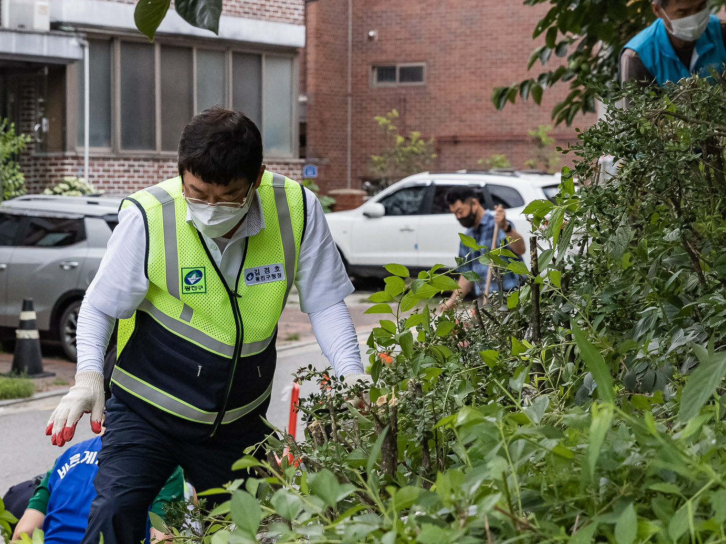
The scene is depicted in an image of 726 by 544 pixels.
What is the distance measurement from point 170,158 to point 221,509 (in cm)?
1919

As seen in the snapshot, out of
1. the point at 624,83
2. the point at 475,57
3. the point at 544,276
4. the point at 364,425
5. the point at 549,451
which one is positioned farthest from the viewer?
the point at 475,57

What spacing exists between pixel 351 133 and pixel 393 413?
26485 mm

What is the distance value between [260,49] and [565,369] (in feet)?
66.8

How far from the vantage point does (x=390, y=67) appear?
28.0 m

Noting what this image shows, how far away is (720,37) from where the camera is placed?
4.95 m

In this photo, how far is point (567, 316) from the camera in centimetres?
298

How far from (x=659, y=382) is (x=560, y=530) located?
91 cm

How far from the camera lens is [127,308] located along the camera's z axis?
371cm

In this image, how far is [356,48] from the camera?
92.8 feet

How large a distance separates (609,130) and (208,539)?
176cm

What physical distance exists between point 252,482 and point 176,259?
2.02m

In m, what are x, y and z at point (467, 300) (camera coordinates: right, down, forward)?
(0.30, 0.08, 3.52)

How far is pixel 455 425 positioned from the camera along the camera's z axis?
1.77 metres

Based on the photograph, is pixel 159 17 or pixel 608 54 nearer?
pixel 159 17

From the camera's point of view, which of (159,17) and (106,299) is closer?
(159,17)

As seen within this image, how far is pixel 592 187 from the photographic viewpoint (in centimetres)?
304

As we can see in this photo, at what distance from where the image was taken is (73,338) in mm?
13758

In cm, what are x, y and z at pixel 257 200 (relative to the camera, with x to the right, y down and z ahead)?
(-33, -22, 383)

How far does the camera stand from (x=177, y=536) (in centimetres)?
202

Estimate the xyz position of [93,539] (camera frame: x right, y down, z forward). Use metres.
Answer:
(-0.76, 0.76, 3.40)

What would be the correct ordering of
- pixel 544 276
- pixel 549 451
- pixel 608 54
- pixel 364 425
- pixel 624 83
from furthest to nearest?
pixel 608 54 > pixel 624 83 > pixel 544 276 > pixel 364 425 > pixel 549 451

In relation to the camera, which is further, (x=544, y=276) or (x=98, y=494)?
(x=98, y=494)
